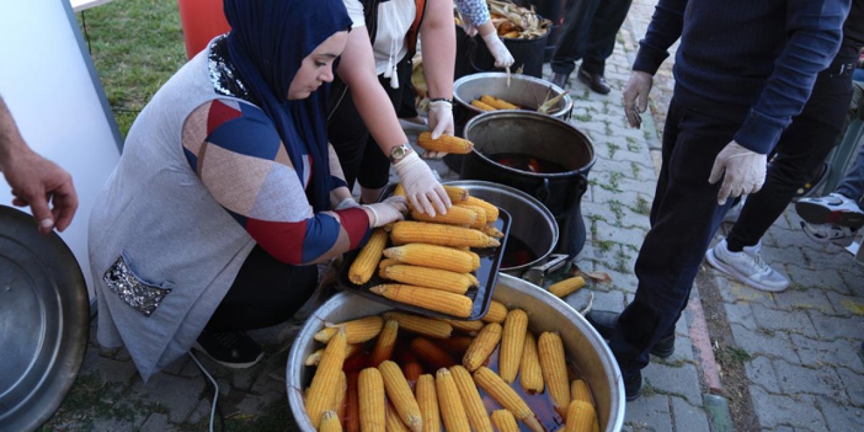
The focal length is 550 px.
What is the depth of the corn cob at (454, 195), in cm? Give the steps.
Endpoints: (447, 194), (469, 194)
Actual size: about 10.6 cm
Apparent size = 469 - 447 = 22 px
Distance = focal length * actual size / apparent size = 550 * 10.6 / 22 = 265.0 cm
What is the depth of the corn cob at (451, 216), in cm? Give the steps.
Endpoints: (412, 210), (480, 219)
Actual size: about 31.8 cm
Apparent size = sqrt((480 - 412)^2 + (219 - 210)^2) = 69 px
Distance = focal length * actual size / apparent size = 550 * 31.8 / 69 = 253.5 cm
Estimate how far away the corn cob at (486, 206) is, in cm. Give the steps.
Endpoints: (469, 196), (497, 218)
Actual size: about 17.6 cm
Apparent size = sqrt((497 - 469)^2 + (218 - 196)^2) = 36 px
Distance = focal length * actual size / apparent size = 550 * 17.6 / 36 = 268.9 cm
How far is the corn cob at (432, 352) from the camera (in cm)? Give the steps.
Endpoints: (412, 339), (449, 367)
Actual size: about 22.7 cm
Apparent size = sqrt((449 - 412)^2 + (367 - 339)^2) = 46 px
Distance = focal length * actual size / apparent size = 550 * 22.7 / 46 = 271.4 cm
